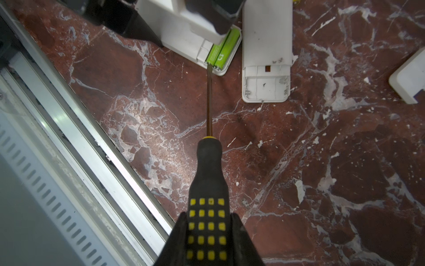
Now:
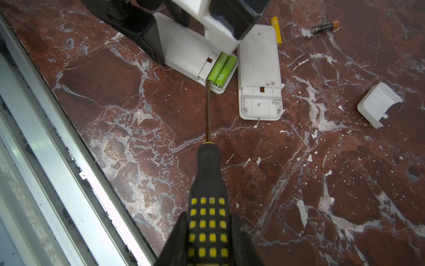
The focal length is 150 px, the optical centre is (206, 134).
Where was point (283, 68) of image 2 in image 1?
[299, 35]
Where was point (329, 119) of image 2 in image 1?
[347, 95]
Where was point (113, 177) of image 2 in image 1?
[131, 160]
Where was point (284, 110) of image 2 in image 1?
[293, 88]
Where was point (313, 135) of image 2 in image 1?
[324, 116]
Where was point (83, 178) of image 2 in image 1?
[109, 159]
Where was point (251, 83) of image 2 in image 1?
[256, 62]
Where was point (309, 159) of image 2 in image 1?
[315, 142]
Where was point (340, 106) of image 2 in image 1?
[366, 79]
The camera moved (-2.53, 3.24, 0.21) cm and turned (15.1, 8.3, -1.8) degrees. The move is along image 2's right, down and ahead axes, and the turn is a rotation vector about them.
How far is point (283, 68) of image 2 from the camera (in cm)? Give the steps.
In image 1: (299, 35)
Lens distortion: small, but non-square pixels can throw off triangulation
Depth by eye ≈ 21.6 cm
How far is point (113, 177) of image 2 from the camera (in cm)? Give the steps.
In image 1: (131, 160)
Lens distortion: small
With the camera's turn undone = (131, 160) rotated by (-15.1, -8.3, 1.8) degrees = (91, 205)
Disparity in y = 205 - 177 = 28 px
Pixels from centre = 205 - 134 = 71 px
Depth = (focal length × move down - pixels from centre × move ahead) / disparity = (150 × 3.24 - 71 × 0.21) / 28 = (486 - 14.91) / 28 = 471.09 / 28 = 16.8 cm
